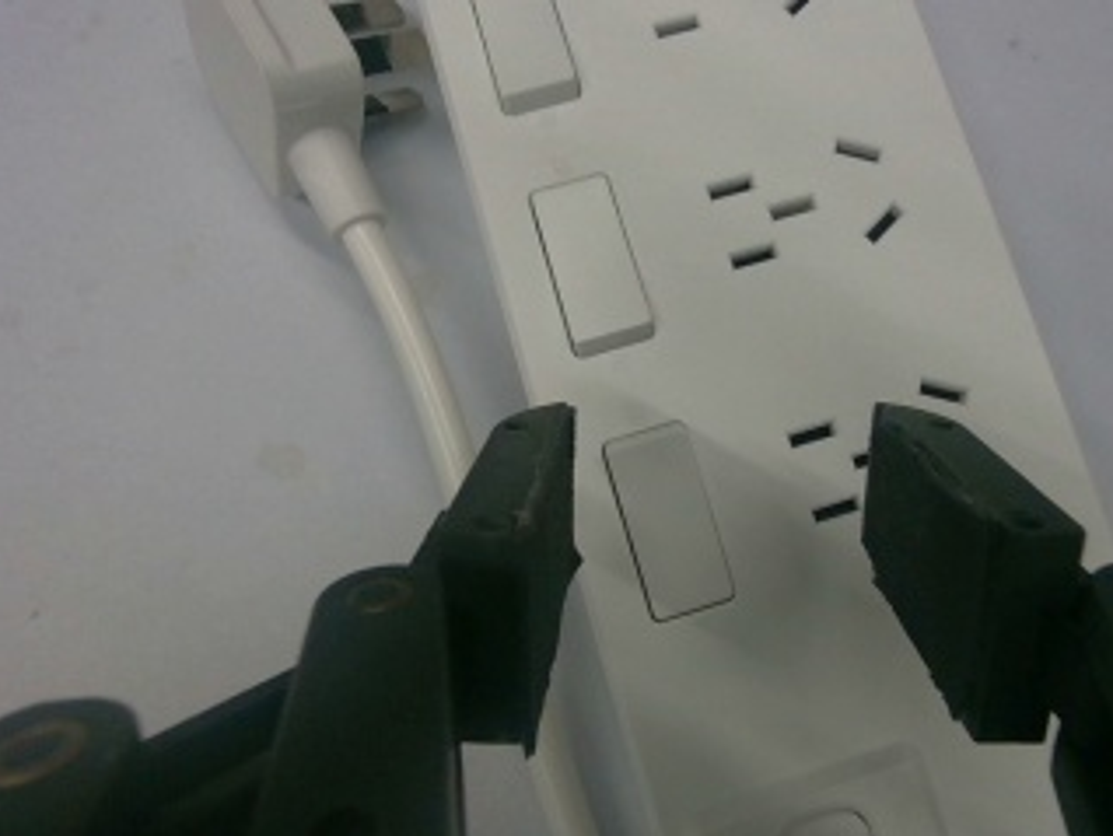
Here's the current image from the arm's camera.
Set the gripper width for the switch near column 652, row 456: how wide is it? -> I'd put it at 1.3 cm.
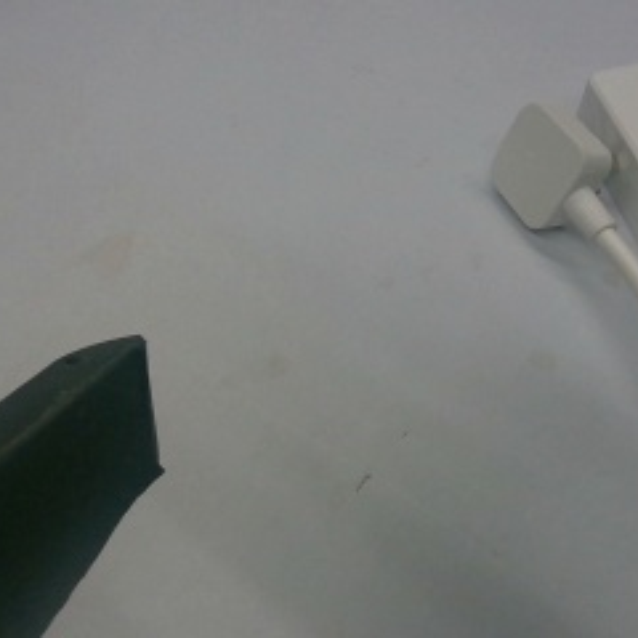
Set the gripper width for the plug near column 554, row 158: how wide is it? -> I'd put it at 3.6 cm.
